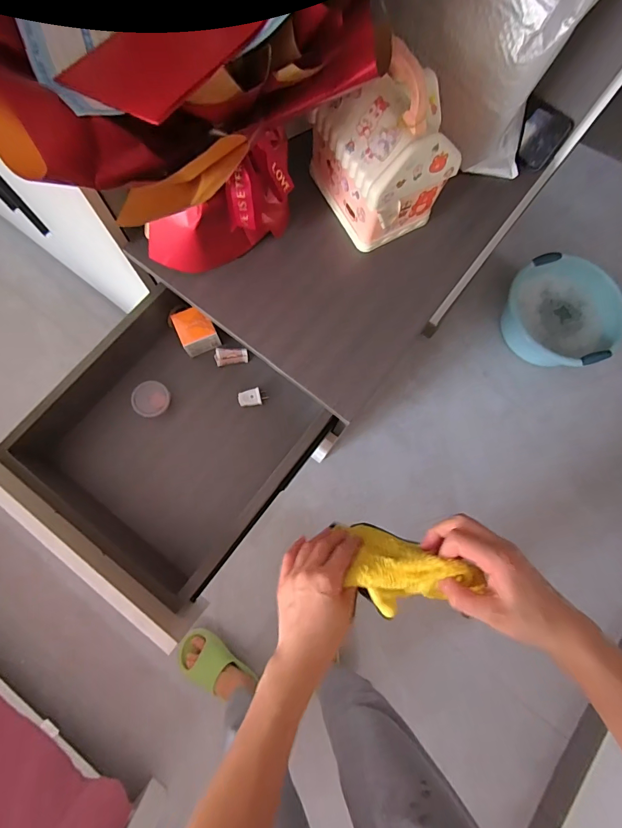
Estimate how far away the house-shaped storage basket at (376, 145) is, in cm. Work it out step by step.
Edge pixels: (317, 187), (437, 77)
Actual size ≈ 22.8 cm
Apparent size = √((437 − 317)² + (187 − 77)²) = 163 px
Focal length ≈ 380 px
Depth = focal length × actual size / apparent size = 380 × 22.8 / 163 = 53.2 cm
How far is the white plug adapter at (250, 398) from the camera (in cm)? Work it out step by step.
Edge pixels: (238, 402), (266, 394)
Actual size ≈ 5.5 cm
Apparent size = √((266 − 238)² + (402 − 394)²) = 29 px
Depth = focal length × actual size / apparent size = 380 × 5.5 / 29 = 72.1 cm
